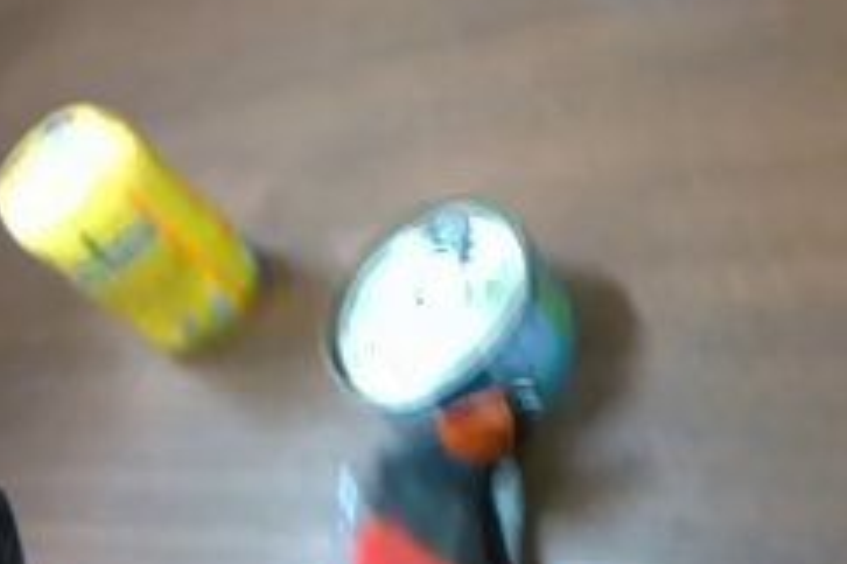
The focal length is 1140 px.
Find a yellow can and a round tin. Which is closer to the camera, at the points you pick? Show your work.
Yellow can: at (103, 211), depth ~ 40.4 cm
Round tin: at (453, 320), depth ~ 34.8 cm
Comparison: 34.8 < 40.4
Closer to the camera: round tin
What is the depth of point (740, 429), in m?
0.313
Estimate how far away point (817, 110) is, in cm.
38.1
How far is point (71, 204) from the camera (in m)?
0.398
